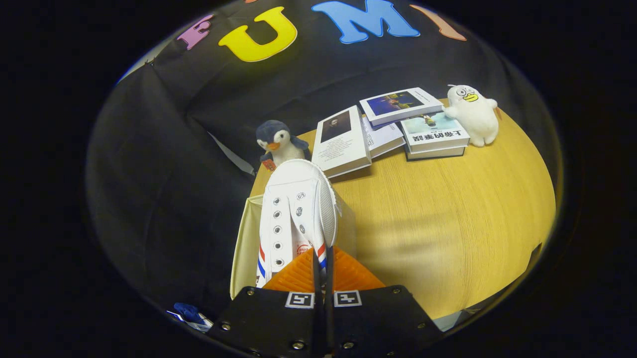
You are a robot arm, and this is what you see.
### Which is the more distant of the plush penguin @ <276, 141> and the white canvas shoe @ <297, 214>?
plush penguin

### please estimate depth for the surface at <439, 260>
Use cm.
22.8

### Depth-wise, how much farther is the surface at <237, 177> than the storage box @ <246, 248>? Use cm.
63.4

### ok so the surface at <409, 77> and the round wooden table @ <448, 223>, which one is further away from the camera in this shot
surface at <409, 77>

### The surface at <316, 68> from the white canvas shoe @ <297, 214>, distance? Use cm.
66.8

